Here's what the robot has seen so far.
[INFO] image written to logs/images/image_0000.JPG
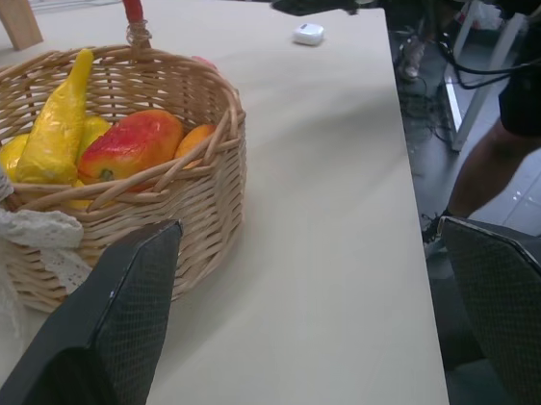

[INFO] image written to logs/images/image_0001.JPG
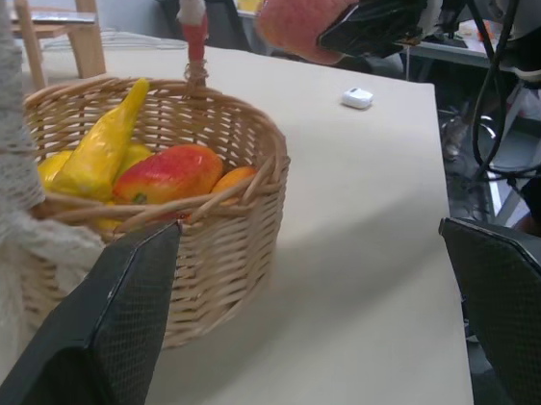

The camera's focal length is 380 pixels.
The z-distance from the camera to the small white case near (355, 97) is 64.0 cm.
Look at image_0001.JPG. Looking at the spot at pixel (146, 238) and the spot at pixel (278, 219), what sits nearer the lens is the spot at pixel (146, 238).
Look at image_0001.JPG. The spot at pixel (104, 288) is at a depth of 6.4 cm.
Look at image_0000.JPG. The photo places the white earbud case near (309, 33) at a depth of 61.5 cm.
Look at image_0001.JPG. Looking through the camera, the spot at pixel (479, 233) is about 8.5 cm away.
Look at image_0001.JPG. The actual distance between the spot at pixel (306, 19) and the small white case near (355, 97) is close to 44.0 cm.
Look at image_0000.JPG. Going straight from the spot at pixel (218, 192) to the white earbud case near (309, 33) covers 49.2 cm.
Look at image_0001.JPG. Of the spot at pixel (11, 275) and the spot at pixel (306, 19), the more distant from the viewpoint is the spot at pixel (306, 19).
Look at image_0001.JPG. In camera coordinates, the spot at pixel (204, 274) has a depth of 19.2 cm.
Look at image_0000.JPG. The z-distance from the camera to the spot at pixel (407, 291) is 26.0 cm.
